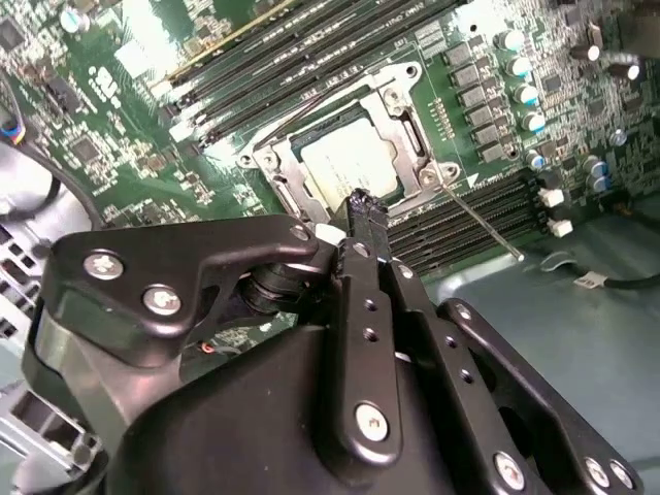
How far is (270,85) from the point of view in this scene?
19.5 cm

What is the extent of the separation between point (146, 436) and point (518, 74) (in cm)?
20.0

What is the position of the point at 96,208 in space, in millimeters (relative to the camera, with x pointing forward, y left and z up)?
(222, 127, 20)

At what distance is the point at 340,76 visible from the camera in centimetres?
19.4

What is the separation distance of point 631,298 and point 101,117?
27.0 cm

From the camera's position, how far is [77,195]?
220 mm

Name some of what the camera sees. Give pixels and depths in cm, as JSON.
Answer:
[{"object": "thin locking lever", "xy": [481, 220], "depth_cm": 22.6}]

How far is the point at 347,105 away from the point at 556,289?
0.465 ft

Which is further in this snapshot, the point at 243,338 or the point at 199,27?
the point at 243,338

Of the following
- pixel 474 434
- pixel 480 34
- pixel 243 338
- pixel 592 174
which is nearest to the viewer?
pixel 474 434

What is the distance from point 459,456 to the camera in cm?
6.9

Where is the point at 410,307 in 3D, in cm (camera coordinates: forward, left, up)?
(10.8, -2.2, -1.6)

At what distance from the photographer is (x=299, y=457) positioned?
0.060 meters

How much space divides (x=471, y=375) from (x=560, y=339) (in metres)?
0.126

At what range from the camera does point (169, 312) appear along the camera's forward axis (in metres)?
0.069

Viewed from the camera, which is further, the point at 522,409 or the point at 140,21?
the point at 140,21

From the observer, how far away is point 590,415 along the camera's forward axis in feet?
0.503

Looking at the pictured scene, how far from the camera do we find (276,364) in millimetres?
75
